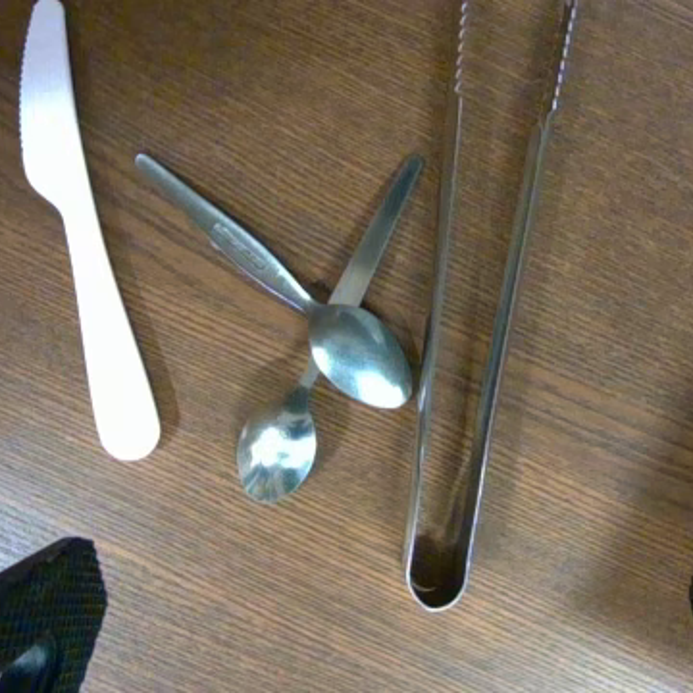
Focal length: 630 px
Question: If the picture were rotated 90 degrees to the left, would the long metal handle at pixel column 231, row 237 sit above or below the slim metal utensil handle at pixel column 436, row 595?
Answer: below

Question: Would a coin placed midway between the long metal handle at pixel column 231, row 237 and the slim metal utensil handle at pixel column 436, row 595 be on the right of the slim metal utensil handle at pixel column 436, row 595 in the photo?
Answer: no

